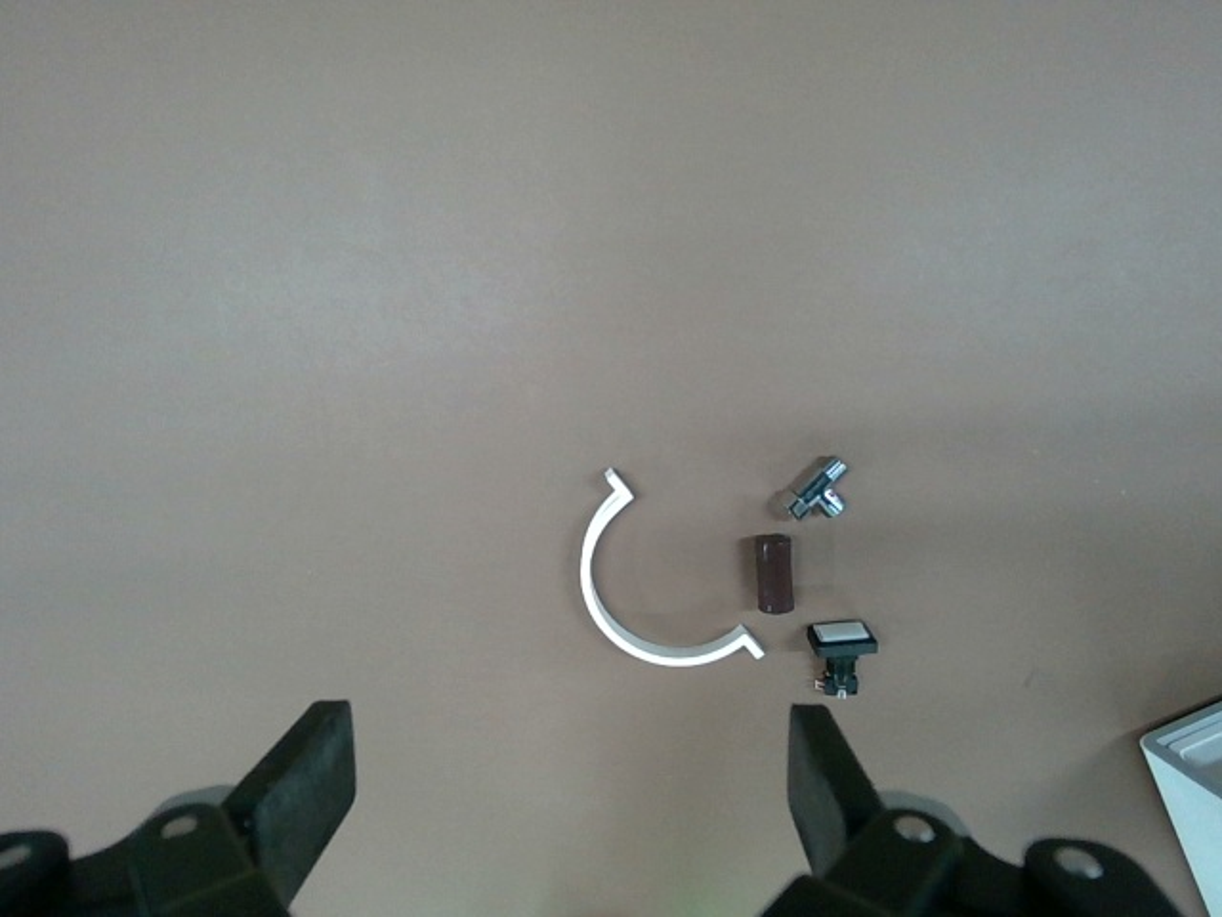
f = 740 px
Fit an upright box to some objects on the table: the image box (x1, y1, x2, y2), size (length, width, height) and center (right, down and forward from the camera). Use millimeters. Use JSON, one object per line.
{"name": "black plastic part", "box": [754, 533, 794, 615], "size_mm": [62, 27, 25], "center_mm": [133, 94, 610]}
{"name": "white curved plastic part", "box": [580, 468, 766, 667], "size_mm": [196, 93, 22], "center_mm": [29, 111, 614]}

